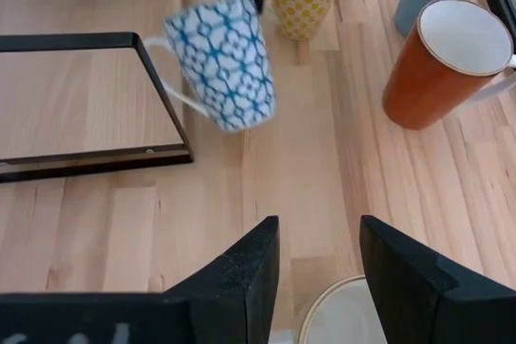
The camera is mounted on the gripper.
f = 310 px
| TCP lateral offset to the yellow patterned mug at x=301, y=14 | Left: 0.6 cm |
| TCP lateral offset to the pale mug at x=343, y=308 | Right: 3.5 cm |
| fingertips to the pale mug at x=343, y=308 along approach axis | 14.3 cm |
